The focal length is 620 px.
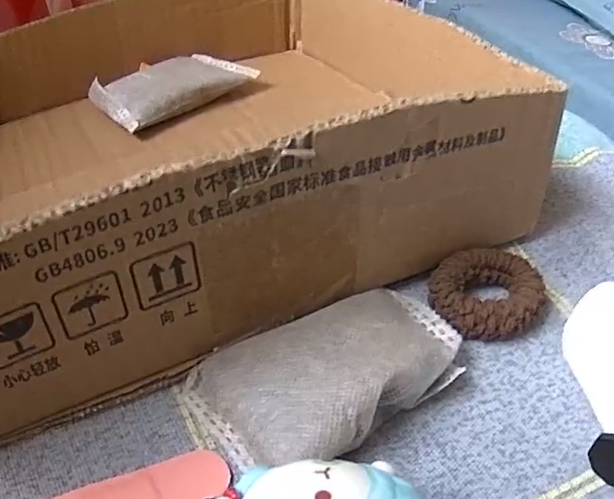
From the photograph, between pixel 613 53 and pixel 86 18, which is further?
pixel 613 53

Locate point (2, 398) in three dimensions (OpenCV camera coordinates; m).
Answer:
(-0.094, 0.042, 0.168)

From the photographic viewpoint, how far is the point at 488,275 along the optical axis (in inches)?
9.33

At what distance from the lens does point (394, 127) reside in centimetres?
18.8

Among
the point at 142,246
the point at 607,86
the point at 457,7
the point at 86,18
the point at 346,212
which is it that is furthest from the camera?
the point at 457,7

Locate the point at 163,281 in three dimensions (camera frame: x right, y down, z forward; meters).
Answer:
(-0.042, 0.009, 0.178)

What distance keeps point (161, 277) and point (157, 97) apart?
17.3 cm

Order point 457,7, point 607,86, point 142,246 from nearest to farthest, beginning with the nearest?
point 142,246
point 607,86
point 457,7

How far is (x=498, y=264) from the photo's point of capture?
0.236m

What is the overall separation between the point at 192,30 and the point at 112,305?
0.865 ft

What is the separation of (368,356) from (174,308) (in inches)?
2.43

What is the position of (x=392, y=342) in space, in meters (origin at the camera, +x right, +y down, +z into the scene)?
(0.027, 0.029, 0.193)

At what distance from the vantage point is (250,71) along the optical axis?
1.157 feet

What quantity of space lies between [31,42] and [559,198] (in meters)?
0.311

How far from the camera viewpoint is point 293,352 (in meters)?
0.192

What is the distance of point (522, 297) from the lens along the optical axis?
0.719ft

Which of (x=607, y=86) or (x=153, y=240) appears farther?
(x=607, y=86)

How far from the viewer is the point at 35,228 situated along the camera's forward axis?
0.147m

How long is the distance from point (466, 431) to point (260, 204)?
0.097 metres

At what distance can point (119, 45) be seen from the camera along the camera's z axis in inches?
14.25

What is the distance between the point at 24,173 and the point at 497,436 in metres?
0.254

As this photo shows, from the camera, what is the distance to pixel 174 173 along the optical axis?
0.526 ft

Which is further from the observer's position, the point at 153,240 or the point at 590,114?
the point at 590,114
